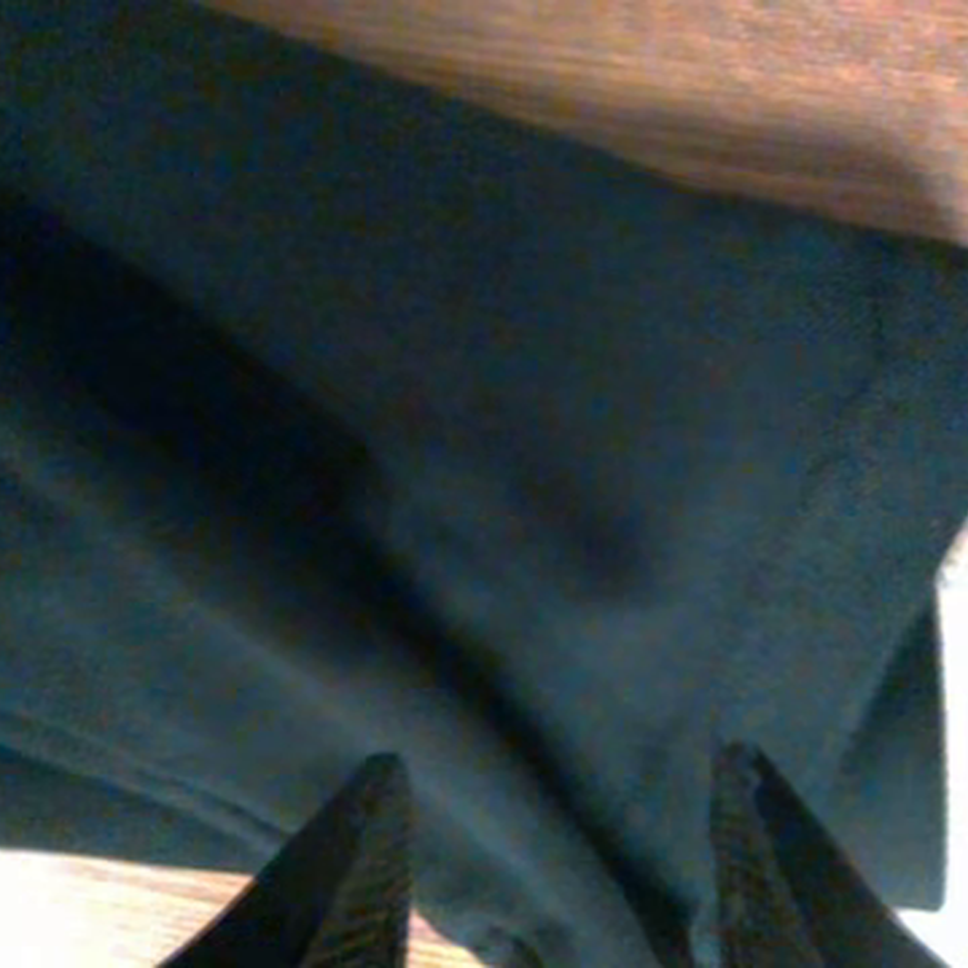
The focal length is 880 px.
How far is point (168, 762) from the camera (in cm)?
14.6
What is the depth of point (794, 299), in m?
0.119
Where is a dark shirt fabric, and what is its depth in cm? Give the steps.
Position in the image: (283, 431)
Endpoints: (233, 866), (381, 76)
Size in pixels = √((381 − 233)² + (866 − 76)²) = 804 px
Actual size ≈ 13.3 cm
Distance = focal length × actual size ÷ size in pixels = 880 × 13.3 ÷ 804 = 14.6 cm
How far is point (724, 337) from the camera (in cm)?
12.3
